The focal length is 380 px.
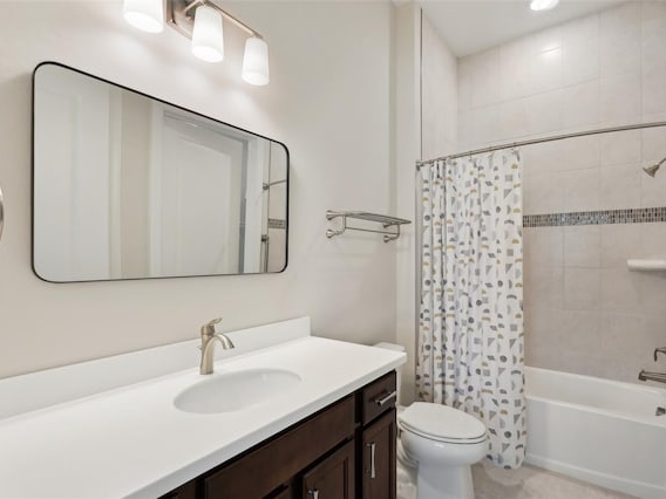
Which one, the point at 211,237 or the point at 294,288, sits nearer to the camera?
the point at 211,237

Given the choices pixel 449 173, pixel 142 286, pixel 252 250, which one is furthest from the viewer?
pixel 449 173

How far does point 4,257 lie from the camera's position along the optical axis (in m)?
0.99

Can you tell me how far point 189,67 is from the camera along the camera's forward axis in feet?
4.52

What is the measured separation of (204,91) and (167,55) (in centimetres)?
16

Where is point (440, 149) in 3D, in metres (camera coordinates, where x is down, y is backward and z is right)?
(-0.77, -2.89, 0.82)

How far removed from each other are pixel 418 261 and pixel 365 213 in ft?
2.46

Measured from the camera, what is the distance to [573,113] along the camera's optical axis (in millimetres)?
2723

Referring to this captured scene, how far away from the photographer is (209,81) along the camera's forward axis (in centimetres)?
144

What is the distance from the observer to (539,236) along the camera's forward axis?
2.79 metres

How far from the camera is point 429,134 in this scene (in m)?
2.71

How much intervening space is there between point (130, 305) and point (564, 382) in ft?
9.08

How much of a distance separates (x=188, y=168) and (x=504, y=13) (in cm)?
256

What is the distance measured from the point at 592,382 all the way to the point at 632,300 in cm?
61

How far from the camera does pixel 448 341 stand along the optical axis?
7.57ft

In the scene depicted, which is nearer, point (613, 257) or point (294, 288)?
point (294, 288)

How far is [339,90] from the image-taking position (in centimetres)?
211

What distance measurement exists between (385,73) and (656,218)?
6.49ft

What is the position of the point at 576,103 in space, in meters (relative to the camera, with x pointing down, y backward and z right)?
(-1.06, -2.71, 1.77)

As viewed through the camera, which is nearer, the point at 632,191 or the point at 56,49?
the point at 56,49

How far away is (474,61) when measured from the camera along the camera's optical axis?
10.5 ft

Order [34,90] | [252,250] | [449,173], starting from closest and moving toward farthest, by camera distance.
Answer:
1. [34,90]
2. [252,250]
3. [449,173]

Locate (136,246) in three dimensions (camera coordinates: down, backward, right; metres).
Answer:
(-0.01, -1.25, -0.63)
